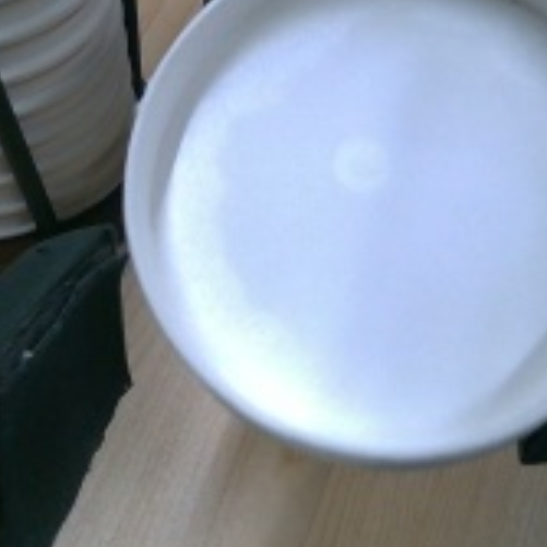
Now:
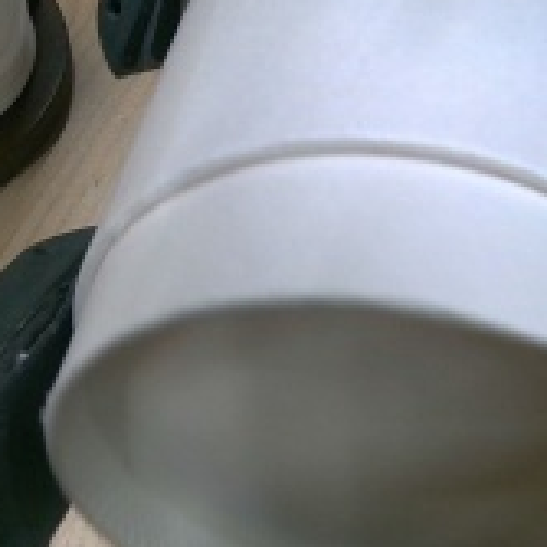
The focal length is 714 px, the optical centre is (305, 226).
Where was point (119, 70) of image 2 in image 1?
hidden
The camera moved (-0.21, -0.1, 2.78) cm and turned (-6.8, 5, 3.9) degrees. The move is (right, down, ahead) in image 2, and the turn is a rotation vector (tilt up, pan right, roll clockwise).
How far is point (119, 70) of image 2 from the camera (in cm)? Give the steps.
Same point in image 1: hidden, so can't triangulate
Depth: about 12.4 cm
